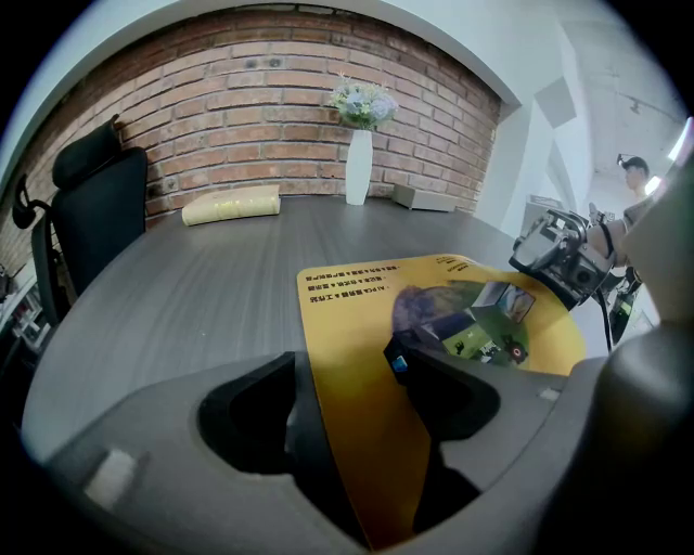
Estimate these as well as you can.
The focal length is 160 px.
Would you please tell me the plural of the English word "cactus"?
Cacti or cactuses.
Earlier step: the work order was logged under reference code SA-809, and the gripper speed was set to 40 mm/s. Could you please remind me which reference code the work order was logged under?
SA-809
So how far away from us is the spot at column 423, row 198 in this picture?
50.1 cm.
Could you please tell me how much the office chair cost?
I can't tell the chair's price from a photo.
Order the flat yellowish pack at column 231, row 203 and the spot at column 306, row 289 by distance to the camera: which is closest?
The spot at column 306, row 289.
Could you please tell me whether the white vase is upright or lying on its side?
The white vase is standing upright.
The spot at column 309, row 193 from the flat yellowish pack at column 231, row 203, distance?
29.3 cm.
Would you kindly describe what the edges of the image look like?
Dark, with rounded fisheye-style vignetting.
